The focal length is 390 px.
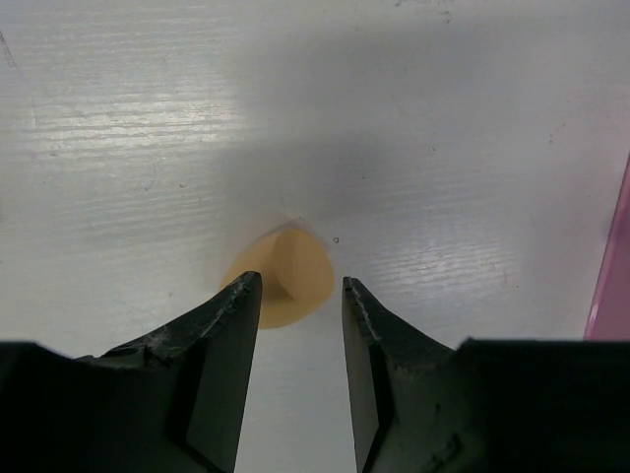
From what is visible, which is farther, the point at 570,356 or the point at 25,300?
the point at 25,300

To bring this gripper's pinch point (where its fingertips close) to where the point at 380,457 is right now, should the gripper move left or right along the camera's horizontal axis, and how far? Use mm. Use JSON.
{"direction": "right", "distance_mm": 19}

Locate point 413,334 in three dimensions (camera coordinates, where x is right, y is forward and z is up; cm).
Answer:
(2.3, 8.8, -2.1)

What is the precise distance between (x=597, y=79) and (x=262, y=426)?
0.841ft

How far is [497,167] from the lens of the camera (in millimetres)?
194

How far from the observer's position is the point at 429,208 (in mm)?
197

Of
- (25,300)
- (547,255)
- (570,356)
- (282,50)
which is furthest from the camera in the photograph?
(547,255)

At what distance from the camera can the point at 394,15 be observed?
0.167 meters

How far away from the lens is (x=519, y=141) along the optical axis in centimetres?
19.2

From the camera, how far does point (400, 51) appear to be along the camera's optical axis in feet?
0.563

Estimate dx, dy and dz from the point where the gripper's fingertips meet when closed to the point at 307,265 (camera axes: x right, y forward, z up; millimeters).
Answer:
(3, 27, 5)

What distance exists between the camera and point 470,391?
0.116 ft

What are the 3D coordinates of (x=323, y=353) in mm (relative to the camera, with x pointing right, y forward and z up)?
(5, 217, -63)

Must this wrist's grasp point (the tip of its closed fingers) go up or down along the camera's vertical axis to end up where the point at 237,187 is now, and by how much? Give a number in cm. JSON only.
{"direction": "up", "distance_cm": 4.1}

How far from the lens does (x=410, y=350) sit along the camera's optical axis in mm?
76

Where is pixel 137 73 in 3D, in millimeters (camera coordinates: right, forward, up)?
(-75, 162, 70)

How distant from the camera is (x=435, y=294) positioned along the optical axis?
0.701 ft

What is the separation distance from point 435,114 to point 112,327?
0.630 feet

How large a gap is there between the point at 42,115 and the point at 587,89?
251 mm

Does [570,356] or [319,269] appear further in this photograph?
[319,269]

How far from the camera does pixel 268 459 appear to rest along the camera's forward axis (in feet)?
0.777

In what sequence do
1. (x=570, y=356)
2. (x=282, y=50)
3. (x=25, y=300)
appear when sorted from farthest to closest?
(x=25, y=300) → (x=282, y=50) → (x=570, y=356)

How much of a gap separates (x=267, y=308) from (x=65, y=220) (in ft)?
0.334

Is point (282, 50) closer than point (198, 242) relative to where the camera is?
Yes

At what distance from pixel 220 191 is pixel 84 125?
0.209 ft

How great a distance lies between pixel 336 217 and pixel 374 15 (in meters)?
0.091

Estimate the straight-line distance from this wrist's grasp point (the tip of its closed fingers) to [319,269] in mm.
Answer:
31
